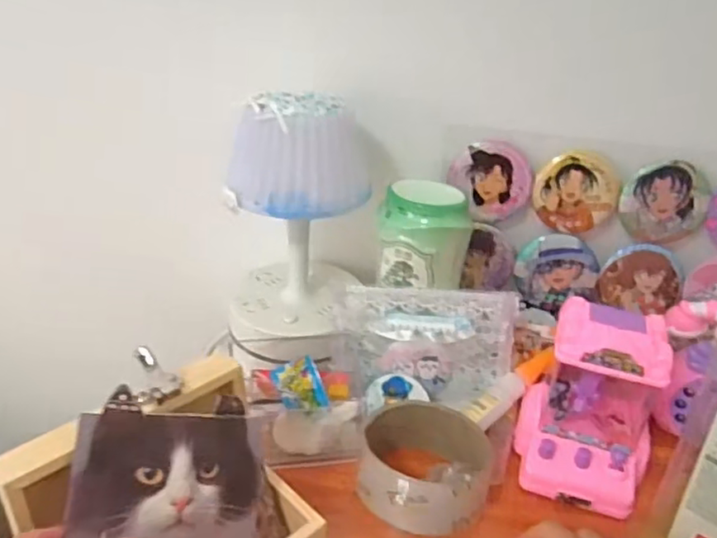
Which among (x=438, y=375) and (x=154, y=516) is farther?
(x=438, y=375)

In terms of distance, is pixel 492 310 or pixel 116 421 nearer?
pixel 116 421

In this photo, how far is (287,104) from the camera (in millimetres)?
471

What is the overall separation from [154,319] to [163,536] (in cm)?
58.6

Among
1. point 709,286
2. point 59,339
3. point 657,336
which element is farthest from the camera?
point 59,339

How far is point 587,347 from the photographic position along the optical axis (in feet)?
1.44

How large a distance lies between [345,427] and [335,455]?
2.3cm

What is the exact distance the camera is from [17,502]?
32.0 centimetres

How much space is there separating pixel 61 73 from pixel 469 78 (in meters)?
0.51

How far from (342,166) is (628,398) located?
287 millimetres

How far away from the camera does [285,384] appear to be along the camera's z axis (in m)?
0.49

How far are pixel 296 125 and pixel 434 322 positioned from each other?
0.633 feet

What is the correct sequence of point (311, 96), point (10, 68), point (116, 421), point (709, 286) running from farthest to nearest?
point (10, 68), point (709, 286), point (311, 96), point (116, 421)

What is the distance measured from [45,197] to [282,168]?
483 millimetres

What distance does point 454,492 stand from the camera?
16.64 inches

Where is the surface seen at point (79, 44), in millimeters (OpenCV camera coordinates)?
(-338, -272, 764)

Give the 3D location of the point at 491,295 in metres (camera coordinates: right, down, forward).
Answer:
(0.108, 0.022, 0.509)

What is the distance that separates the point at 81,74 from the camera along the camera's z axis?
0.79 metres

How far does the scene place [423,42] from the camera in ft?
2.71

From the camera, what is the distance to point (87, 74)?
2.586ft

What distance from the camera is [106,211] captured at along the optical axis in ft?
2.78

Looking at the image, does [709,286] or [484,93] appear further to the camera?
[484,93]

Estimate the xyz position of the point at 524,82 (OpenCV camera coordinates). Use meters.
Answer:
(0.204, -0.230, 0.775)
